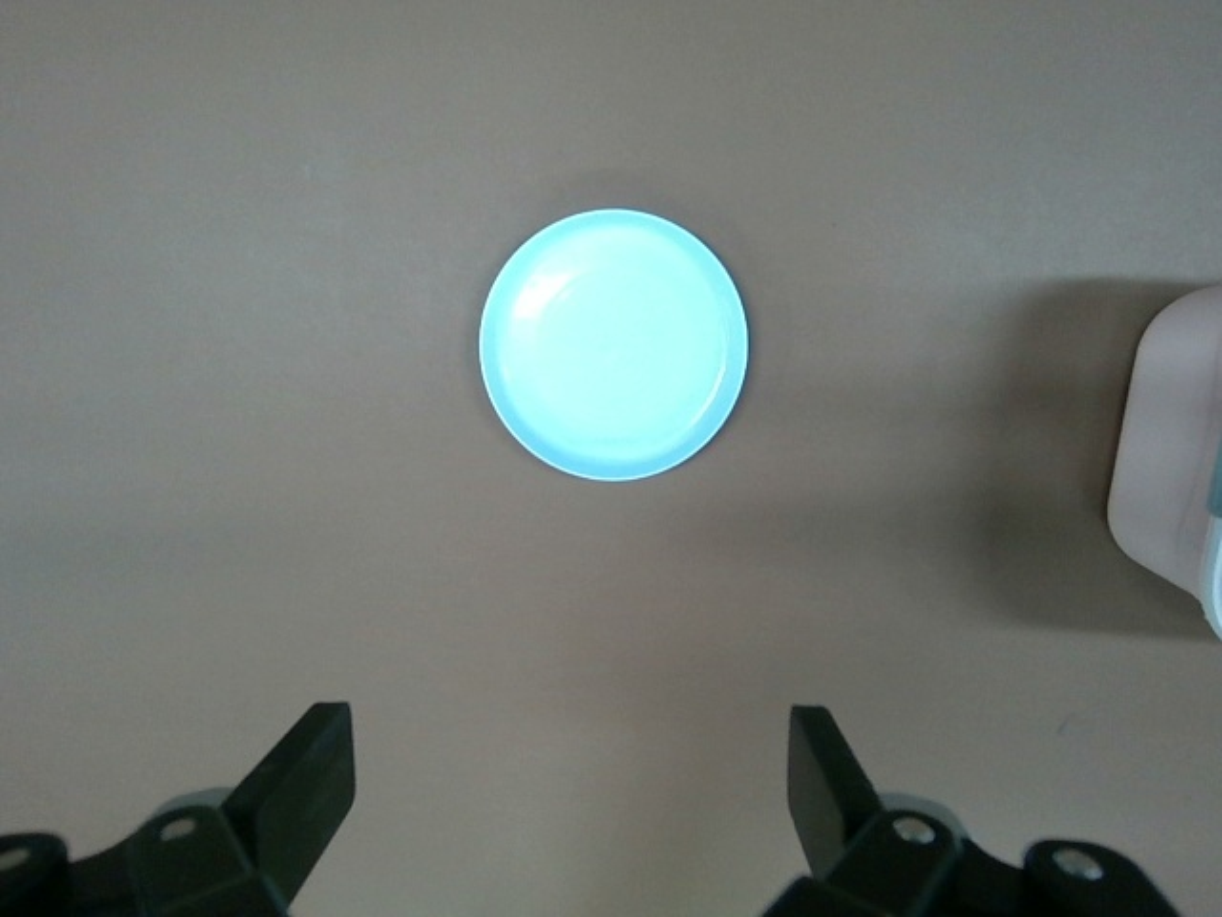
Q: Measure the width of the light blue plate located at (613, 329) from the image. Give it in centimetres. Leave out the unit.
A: 18.5
